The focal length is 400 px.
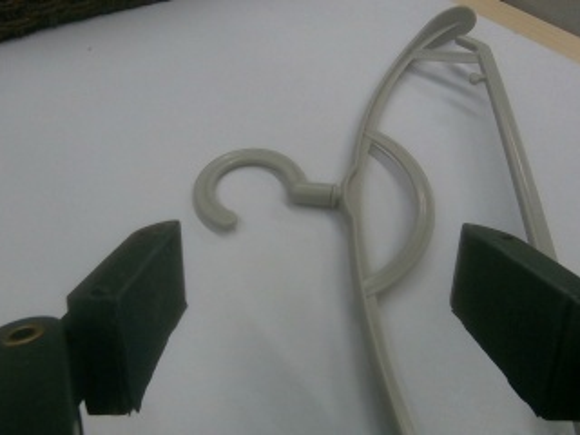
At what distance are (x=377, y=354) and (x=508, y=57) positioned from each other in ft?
0.976

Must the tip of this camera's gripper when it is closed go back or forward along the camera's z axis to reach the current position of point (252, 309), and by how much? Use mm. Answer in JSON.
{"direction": "forward", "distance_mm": 78}

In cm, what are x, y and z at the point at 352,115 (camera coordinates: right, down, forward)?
(4.4, -7.3, 28.2)

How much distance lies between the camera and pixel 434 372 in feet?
0.585

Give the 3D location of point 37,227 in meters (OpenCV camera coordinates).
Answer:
(-0.137, 0.005, 0.209)

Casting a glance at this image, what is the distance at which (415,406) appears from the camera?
0.556ft

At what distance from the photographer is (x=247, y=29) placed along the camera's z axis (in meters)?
0.340

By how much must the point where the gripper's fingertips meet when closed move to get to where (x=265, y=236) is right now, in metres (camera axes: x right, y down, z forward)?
(-0.020, 0.004, 0.104)

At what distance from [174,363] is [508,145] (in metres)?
0.230

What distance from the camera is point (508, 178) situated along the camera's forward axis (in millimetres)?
254

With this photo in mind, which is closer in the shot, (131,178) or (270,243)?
(270,243)

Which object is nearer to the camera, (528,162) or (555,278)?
(555,278)

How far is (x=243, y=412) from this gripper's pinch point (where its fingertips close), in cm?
9.4

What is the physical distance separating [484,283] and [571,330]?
2.2cm

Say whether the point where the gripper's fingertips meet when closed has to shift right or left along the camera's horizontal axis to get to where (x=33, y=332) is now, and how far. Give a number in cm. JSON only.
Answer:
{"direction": "left", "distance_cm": 4.9}

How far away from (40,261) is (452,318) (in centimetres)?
20.9

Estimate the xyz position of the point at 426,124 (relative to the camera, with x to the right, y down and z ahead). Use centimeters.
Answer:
(9.7, -6.6, 28.0)

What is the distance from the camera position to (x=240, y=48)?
32.3 centimetres

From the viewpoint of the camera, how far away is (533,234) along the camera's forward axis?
0.217 m

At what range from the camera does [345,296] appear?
19.8 centimetres

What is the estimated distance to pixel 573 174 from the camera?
0.260 m

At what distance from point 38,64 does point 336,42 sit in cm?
23.6

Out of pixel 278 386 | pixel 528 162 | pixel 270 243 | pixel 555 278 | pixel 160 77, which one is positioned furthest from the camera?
pixel 160 77

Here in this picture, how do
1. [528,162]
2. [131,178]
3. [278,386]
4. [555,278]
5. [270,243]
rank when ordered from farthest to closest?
[528,162]
[131,178]
[270,243]
[278,386]
[555,278]

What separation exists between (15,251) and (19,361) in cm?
17.7

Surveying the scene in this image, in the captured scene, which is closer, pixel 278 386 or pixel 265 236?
pixel 278 386

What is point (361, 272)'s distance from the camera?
202 millimetres
